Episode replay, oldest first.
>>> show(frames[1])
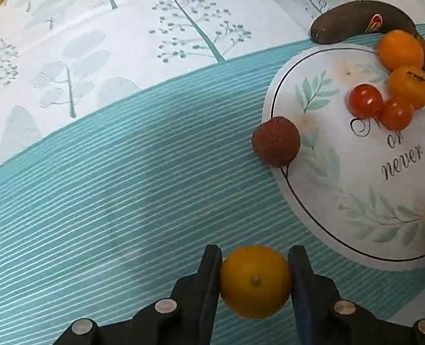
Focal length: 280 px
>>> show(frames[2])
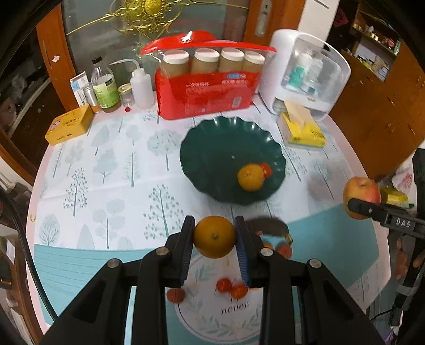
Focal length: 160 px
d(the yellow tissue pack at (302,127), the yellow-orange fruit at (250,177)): 22.7 centimeters
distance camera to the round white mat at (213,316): 21.4 centimeters
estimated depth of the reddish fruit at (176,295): 20.9 centimeters
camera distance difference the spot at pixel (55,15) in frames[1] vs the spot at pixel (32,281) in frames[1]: 10.3 centimeters
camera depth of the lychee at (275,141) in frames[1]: 16.1 centimeters
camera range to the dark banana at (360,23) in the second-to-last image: 21.0 centimeters
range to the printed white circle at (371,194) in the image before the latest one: 17.3 centimeters
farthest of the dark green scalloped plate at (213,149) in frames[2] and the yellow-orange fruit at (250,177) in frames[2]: the dark green scalloped plate
